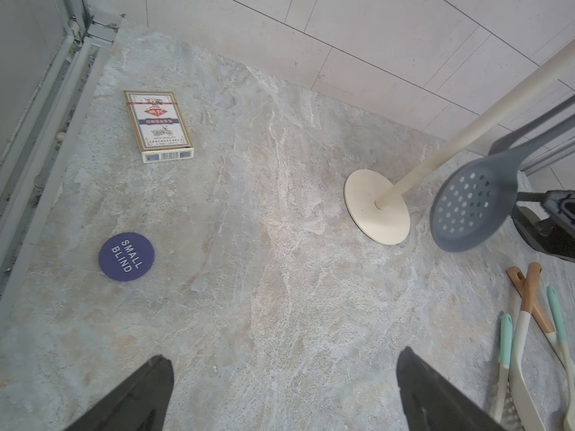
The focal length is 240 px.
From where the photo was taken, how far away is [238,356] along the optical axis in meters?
0.240

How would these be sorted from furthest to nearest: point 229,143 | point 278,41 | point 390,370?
point 278,41
point 229,143
point 390,370

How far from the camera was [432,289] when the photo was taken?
1.278ft

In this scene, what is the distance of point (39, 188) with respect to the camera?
250 millimetres

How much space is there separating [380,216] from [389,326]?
0.543 feet

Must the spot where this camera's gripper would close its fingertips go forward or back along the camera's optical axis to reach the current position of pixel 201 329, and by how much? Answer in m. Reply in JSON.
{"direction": "forward", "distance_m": 0.144}

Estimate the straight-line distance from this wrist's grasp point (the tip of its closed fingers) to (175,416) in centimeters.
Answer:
18.1

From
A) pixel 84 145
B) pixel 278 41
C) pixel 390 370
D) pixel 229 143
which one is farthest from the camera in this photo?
pixel 278 41

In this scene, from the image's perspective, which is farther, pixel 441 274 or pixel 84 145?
pixel 441 274

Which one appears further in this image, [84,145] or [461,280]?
[461,280]

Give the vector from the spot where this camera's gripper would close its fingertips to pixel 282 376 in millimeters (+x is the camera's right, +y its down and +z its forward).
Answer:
(-5, 104, 154)

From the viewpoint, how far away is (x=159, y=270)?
0.808ft

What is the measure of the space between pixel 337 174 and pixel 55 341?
1.286ft

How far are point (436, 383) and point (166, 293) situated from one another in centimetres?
23.9

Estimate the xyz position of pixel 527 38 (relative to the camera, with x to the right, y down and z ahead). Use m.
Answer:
(0.455, -0.314, 0.474)

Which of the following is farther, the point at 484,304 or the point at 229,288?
the point at 484,304

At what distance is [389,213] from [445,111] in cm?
36.1

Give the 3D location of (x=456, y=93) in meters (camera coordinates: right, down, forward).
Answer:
(0.385, -0.259, 0.564)

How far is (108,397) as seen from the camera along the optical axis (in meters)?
0.068

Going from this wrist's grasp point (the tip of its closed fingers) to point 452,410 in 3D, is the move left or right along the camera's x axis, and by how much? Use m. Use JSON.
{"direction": "right", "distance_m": 0.043}

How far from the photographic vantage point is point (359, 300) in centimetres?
32.5

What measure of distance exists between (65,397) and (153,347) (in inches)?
2.56

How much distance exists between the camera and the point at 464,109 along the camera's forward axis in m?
0.600

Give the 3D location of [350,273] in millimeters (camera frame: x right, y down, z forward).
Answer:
(89, 78, 339)

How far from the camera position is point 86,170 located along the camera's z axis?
0.863 ft

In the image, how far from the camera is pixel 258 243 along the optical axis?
0.303 m

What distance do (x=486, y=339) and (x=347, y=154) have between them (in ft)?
1.218
